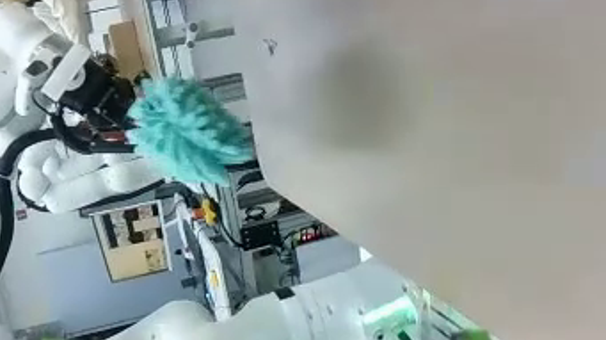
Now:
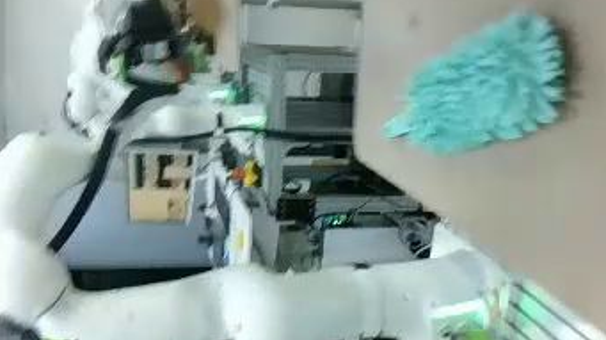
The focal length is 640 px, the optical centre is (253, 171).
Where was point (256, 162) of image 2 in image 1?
[212, 199]
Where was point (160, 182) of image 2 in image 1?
[133, 237]
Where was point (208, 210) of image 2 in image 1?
[186, 253]
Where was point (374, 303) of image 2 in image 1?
[299, 323]
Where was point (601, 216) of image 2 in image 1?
[447, 205]
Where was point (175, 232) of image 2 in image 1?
[162, 280]
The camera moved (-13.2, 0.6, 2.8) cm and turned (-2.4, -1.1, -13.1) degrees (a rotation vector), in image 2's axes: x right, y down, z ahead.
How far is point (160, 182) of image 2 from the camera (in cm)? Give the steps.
Match in image 1: (133, 237)
Lens distortion: small
With the camera's turn undone = (133, 237) rotated by (2.4, 1.1, 13.1) degrees = (137, 183)
Parallax in x = 137 − 160 = -23 px
Pixels from centre = 137 − 253 = -116 px
Depth = (focal length × move right − pixels from centre × move ahead) ÷ parallax = (640 × (-13.2) − (-116) × 2.8) ÷ (-23) = (-8448 − (-324.8)) ÷ (-23) = -8123.2 ÷ (-23) = 353.2 cm
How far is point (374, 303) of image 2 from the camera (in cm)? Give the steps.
Match in image 1: (299, 323)
Lens distortion: small
With the camera's turn undone = (299, 323) rotated by (2.4, 1.1, 13.1) degrees = (278, 303)
Parallax in x = 278 − 374 = -96 px
Pixels from centre = 278 − 253 = 25 px
Depth = (focal length × move right − pixels from centre × move ahead) ÷ parallax = (640 × (-13.2) − 25 × 2.8) ÷ (-96) = (-8448 − 70) ÷ (-96) = -8518 ÷ (-96) = 88.7 cm
